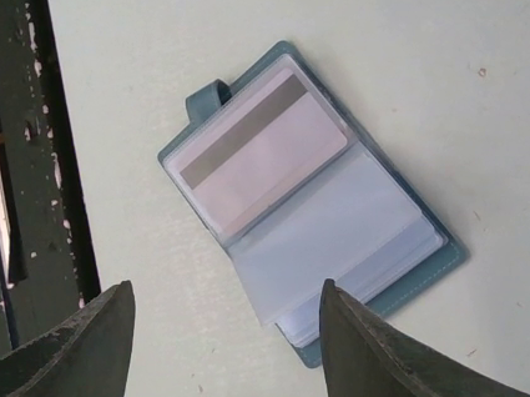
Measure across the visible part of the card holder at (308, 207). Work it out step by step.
Physical size ≈ 16.0 cm
Edges: (210, 84), (382, 312)
Size in the image = √((382 - 210)² + (312 - 84)²) = 286 px
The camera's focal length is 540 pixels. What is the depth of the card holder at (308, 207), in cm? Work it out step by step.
Depth = focal length × physical size / size in the image = 540 × 16.0 / 286 = 30.2 cm
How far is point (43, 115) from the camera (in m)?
0.37
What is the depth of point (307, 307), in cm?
29.1
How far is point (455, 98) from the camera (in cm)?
28.1
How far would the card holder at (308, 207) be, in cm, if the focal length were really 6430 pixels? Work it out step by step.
Depth = focal length × physical size / size in the image = 6430 × 16.0 / 286 = 359.7 cm
